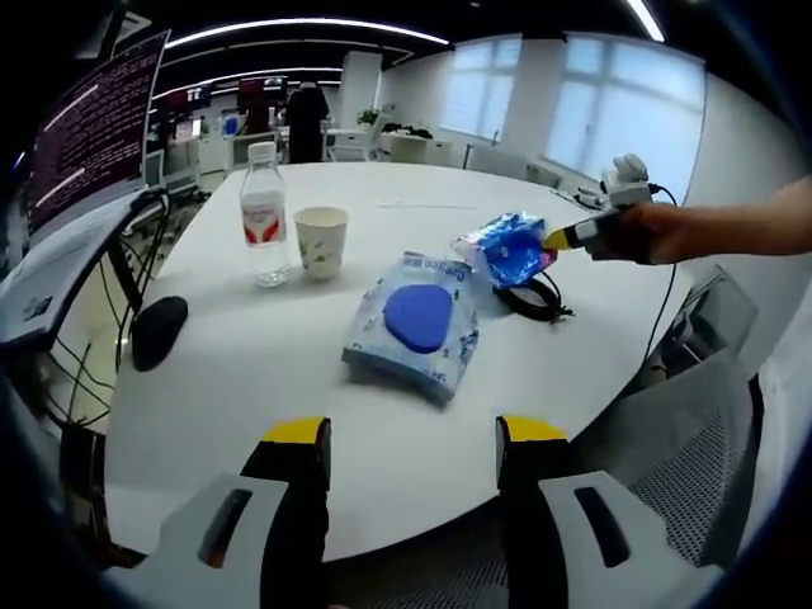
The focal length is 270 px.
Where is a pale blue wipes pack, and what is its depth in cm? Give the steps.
Position in the image: (415, 333)
Opposite edges: (364, 296), (475, 342)
Span in pixels = √((475 - 364)² + (342 - 296)²) = 120 px
True span ≈ 13.0 cm
Depth = focal length × true span / span in pixels = 270 × 13.0 / 120 = 29.2 cm
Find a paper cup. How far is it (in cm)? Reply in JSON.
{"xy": [320, 225], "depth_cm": 30.6}
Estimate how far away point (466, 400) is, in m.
0.23
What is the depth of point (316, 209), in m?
0.32
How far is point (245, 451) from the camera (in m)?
0.15
